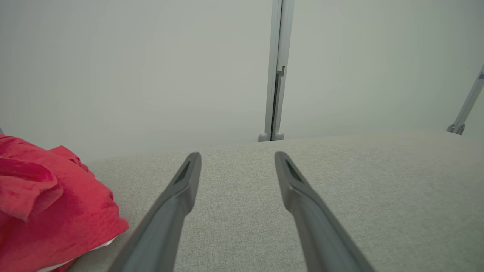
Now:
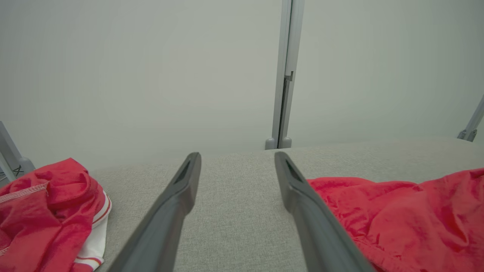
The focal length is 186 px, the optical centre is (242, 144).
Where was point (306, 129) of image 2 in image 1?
[298, 124]
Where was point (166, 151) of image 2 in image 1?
[159, 146]
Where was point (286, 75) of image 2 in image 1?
[277, 71]
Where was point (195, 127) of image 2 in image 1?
[188, 122]
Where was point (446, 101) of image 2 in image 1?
[434, 96]
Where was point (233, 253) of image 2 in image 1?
[220, 232]
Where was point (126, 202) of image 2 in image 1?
[117, 189]
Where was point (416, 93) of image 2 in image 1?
[404, 88]
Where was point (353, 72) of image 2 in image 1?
[343, 68]
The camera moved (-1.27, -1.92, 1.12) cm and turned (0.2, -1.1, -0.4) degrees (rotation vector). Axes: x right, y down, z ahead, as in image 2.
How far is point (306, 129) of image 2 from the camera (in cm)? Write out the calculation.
In image 1: (298, 124)
Lens distortion: small
Without the rotation = (298, 124) rotated by (-0.2, 1.1, 0.4) degrees = (302, 125)
Disparity in x = 302 - 306 = -4 px, too small to triangulate
Depth: about 79.0 cm
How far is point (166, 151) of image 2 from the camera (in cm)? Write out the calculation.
In image 1: (159, 146)
Lens distortion: small
Without the rotation = (159, 146) rotated by (-0.2, 1.1, 0.4) degrees = (163, 146)
Disparity in y = 146 - 151 = -5 px, too small to triangulate
Depth: about 73.4 cm
